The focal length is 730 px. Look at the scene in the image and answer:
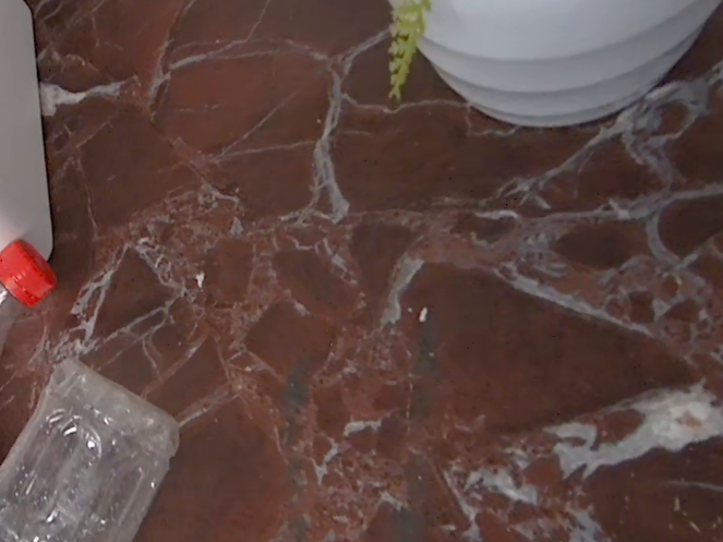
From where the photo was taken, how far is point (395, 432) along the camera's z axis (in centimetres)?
30.6

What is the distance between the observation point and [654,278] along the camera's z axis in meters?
0.31

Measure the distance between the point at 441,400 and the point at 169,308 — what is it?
12.7 centimetres

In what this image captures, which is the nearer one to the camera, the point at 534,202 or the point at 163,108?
the point at 534,202

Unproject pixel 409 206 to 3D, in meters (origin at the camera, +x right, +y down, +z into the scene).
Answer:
(0.016, -0.026, 0.339)

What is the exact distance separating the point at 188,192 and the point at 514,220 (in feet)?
0.49

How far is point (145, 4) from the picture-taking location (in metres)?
0.42

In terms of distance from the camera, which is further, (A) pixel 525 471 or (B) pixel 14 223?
(B) pixel 14 223

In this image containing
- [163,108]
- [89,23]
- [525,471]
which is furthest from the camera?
[89,23]

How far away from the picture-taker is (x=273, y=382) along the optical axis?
32.3cm

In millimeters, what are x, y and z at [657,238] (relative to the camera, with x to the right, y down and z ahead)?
(98, -12, 314)

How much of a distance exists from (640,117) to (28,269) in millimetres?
262

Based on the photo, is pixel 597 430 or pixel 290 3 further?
pixel 290 3

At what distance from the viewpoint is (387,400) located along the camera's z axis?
1.020 ft

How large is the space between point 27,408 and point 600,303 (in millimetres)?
254

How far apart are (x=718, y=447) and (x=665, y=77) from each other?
5.22 inches

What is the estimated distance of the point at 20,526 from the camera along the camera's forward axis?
0.844ft

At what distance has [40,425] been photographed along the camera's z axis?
0.880 feet

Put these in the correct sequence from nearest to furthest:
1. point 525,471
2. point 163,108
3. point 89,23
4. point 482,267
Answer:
point 525,471 < point 482,267 < point 163,108 < point 89,23

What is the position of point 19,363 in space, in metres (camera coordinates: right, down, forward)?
(-0.177, 0.047, 0.355)

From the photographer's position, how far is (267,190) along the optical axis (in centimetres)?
35.8

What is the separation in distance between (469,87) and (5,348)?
252 mm

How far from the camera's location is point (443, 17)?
258mm
